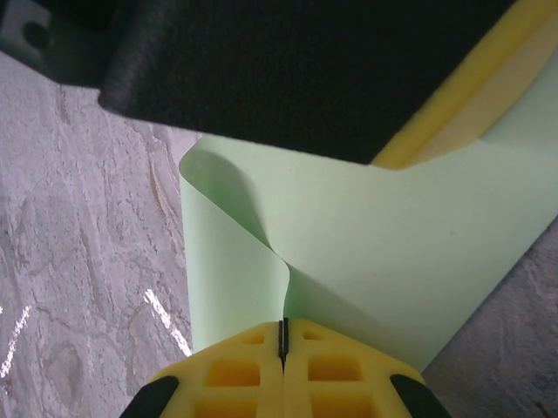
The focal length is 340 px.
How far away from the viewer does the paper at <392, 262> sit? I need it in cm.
about 8.3 cm

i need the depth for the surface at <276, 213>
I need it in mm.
about 102 mm

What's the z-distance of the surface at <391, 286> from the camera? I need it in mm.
about 83 mm

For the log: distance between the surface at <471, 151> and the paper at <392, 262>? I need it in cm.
about 3.1 cm

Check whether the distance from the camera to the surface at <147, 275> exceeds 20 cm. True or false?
false

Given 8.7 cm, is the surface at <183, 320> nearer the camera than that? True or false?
false

